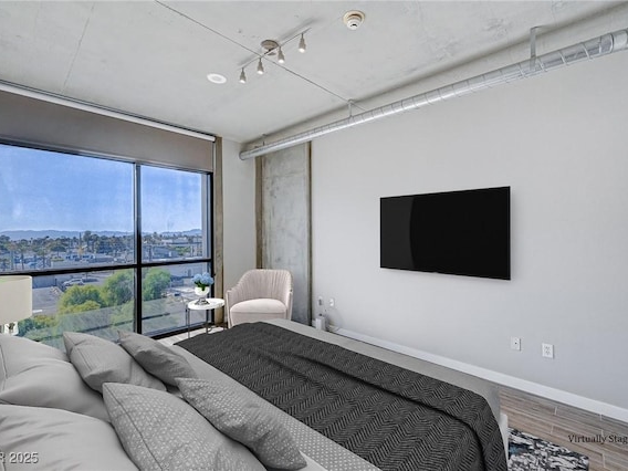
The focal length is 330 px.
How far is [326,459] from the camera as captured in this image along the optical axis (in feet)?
3.86

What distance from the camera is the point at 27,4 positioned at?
2.22m

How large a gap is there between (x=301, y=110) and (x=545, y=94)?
97.6 inches

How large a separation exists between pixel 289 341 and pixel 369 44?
2.34 metres

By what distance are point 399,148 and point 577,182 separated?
66.8 inches

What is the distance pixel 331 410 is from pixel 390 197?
2.65 meters

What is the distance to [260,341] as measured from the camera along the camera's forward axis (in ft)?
7.84

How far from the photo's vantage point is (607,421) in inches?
89.8

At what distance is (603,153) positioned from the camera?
236 centimetres

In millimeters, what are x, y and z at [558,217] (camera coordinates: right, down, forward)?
(1980, -147, 2566)

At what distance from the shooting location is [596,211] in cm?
239

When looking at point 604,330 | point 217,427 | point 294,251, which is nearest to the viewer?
point 217,427

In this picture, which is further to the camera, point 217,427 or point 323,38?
point 323,38

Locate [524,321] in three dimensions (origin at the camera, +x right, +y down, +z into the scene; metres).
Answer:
(1.83, 0.74, 2.76)

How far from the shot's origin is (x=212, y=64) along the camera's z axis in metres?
2.91

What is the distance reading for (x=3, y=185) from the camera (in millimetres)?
3394

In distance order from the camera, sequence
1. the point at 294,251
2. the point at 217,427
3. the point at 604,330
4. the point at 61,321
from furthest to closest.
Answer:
the point at 294,251 > the point at 61,321 > the point at 604,330 > the point at 217,427

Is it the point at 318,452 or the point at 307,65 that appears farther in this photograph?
the point at 307,65

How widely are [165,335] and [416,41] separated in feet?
14.4

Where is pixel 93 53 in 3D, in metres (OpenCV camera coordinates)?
(-1.78, -1.47, 2.76)

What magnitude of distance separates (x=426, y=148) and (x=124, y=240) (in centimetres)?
373

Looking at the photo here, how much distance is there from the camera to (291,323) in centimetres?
284
